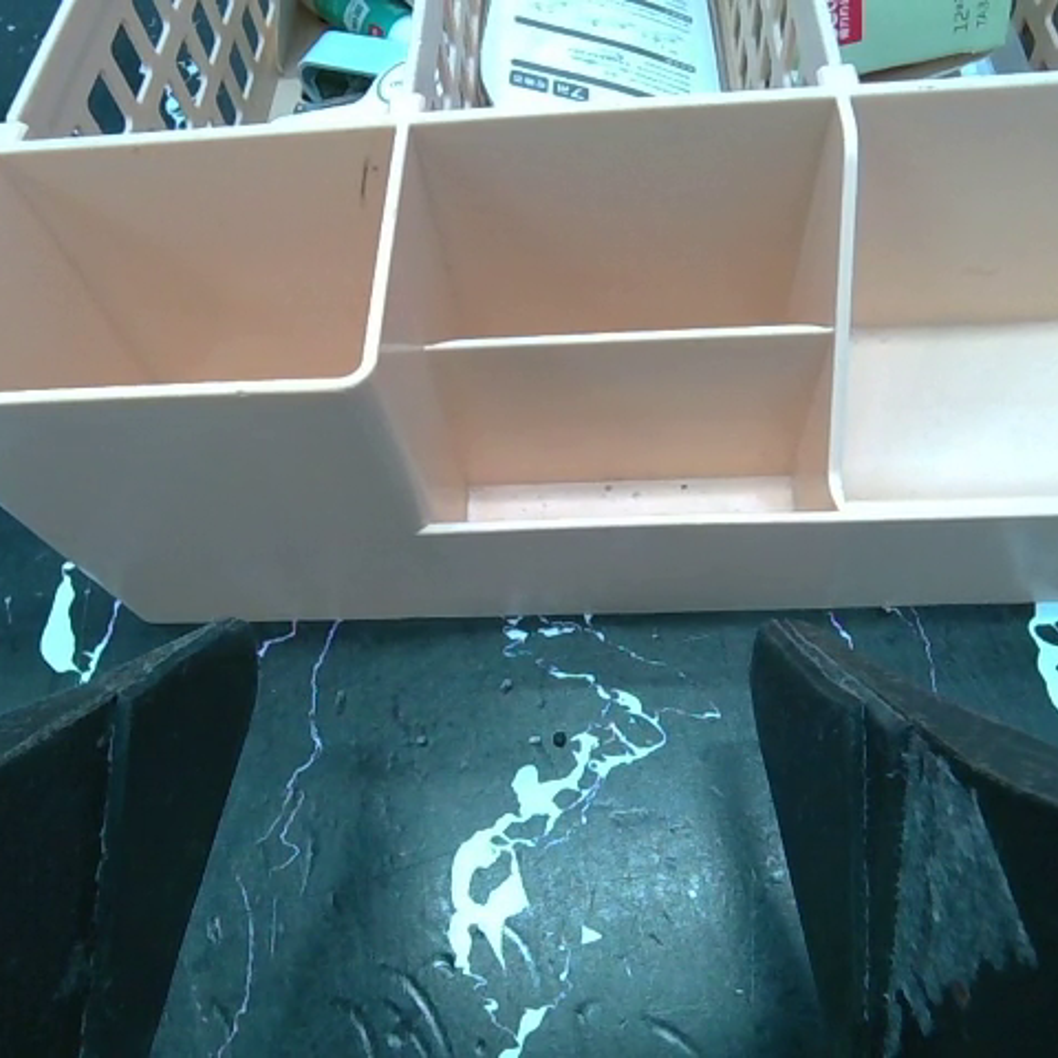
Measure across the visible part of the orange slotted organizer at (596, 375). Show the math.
Physical size ≈ 10.3 cm
Edge pixels: (562, 111), (562, 611)
Apparent size = 611 - 111 = 500 px
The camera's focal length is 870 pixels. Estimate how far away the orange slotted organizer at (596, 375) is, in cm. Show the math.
Depth = focal length · physical size / apparent size = 870 · 10.3 / 500 = 17.9 cm
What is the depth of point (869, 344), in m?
0.20
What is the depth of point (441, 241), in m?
0.18
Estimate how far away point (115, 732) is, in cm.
9.8
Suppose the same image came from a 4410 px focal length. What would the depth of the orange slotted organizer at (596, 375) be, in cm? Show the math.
Depth = focal length · physical size / apparent size = 4410 · 10.3 / 500 = 90.8 cm
